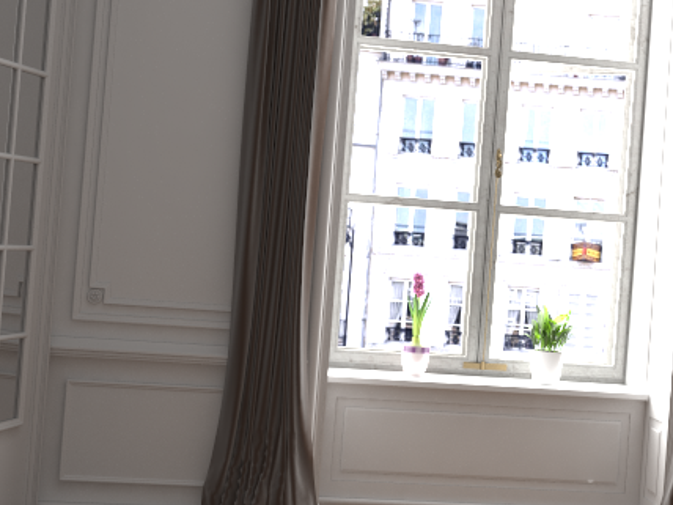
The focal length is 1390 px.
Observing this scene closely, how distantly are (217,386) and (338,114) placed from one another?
1.23 m

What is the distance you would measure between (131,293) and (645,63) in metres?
2.67

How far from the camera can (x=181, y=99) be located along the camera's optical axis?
5.77 m

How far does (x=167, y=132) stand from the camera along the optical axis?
577 cm

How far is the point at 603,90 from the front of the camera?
30.7 feet

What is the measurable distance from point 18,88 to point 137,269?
0.94 meters

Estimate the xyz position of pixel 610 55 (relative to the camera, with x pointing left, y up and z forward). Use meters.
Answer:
(-1.88, 1.35, 9.36)

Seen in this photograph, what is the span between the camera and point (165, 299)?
18.9 feet

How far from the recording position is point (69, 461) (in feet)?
18.9

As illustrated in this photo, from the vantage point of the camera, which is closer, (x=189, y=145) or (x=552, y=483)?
(x=189, y=145)

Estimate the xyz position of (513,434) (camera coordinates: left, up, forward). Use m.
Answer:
(-0.80, -0.82, 6.23)

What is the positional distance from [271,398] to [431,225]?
12.9 feet

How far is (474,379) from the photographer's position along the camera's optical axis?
20.8 feet

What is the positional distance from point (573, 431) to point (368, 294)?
329 cm

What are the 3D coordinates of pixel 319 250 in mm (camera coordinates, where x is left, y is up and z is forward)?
(65, 7, 5758)

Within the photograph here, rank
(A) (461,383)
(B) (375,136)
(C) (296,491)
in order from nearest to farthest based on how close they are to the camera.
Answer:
(C) (296,491)
(A) (461,383)
(B) (375,136)

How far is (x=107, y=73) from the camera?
5.74m

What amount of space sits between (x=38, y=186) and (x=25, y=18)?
64cm

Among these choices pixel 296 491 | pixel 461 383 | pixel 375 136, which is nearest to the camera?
pixel 296 491

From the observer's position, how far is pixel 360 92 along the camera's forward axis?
9.34m

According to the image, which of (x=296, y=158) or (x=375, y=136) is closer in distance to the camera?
(x=296, y=158)

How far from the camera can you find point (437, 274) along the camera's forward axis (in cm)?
943

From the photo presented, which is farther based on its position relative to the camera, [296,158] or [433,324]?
[433,324]
